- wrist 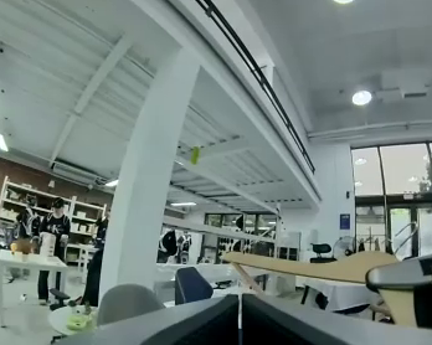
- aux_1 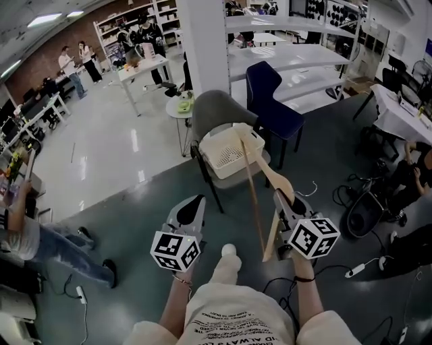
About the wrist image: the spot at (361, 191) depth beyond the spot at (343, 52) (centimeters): 110
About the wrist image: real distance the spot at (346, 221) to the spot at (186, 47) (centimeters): 527
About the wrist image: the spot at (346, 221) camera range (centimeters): 424
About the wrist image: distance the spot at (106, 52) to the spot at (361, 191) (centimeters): 616
